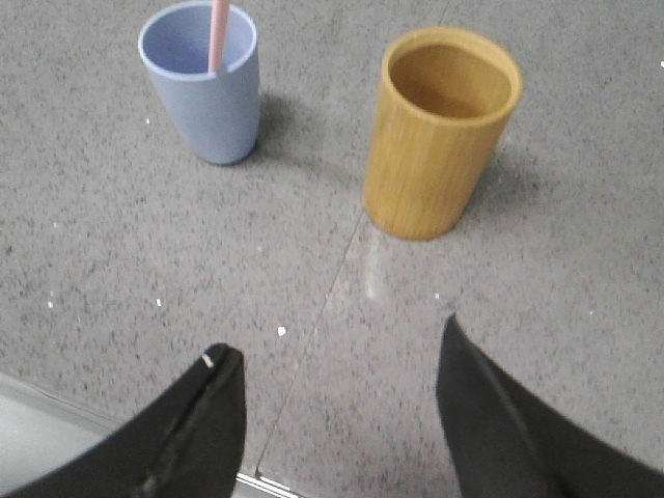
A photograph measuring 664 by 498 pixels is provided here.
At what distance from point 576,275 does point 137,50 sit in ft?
1.424

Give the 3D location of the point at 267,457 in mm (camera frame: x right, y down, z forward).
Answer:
(-37, 133, 312)

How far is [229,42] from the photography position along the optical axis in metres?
0.381

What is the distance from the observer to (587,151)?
0.442 meters

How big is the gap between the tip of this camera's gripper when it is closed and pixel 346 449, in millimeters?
222

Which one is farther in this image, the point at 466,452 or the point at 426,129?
the point at 426,129

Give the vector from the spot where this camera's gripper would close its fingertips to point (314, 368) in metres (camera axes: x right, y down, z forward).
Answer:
(-0.012, 0.056, 0.223)

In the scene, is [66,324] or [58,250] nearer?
[66,324]

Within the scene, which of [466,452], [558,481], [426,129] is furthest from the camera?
[426,129]

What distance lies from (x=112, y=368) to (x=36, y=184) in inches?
6.81

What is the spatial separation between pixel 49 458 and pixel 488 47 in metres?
0.364

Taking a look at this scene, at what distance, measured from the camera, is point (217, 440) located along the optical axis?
94 mm

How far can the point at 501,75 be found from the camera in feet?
1.019

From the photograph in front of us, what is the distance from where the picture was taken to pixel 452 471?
31.0 centimetres

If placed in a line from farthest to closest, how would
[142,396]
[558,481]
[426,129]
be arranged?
[142,396] > [426,129] > [558,481]

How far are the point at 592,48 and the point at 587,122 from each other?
104 mm

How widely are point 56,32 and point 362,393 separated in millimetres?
448

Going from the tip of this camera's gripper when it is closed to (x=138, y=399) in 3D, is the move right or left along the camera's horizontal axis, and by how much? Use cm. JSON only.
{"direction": "left", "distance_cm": 12.4}

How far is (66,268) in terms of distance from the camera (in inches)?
14.65

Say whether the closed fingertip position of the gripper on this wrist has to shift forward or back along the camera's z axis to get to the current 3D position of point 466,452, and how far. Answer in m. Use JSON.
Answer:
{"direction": "back", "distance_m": 0.021}

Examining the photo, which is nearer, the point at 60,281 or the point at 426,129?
the point at 426,129

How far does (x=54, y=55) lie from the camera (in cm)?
48.4

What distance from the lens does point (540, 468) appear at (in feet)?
0.216

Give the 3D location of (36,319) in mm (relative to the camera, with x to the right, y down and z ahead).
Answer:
(-199, 56, 352)

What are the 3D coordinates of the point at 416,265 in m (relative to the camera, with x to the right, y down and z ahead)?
(0.066, 0.021, 0.381)

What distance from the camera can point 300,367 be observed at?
340 mm

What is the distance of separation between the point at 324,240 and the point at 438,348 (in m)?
0.115
